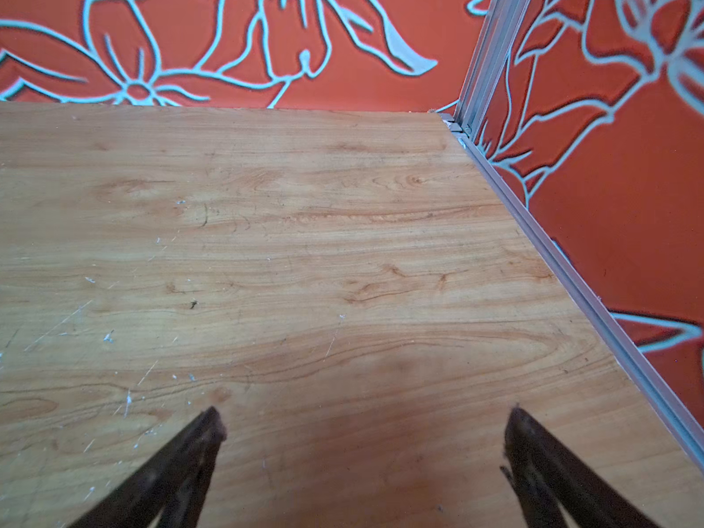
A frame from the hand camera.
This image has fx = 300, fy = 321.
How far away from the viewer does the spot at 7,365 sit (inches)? Looks like 6.7 in.
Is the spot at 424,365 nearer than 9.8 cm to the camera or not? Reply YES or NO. NO
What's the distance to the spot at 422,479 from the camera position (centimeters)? 15.4 cm, roughly.
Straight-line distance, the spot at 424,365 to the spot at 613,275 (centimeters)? 23.6 cm
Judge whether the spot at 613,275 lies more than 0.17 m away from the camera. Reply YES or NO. YES
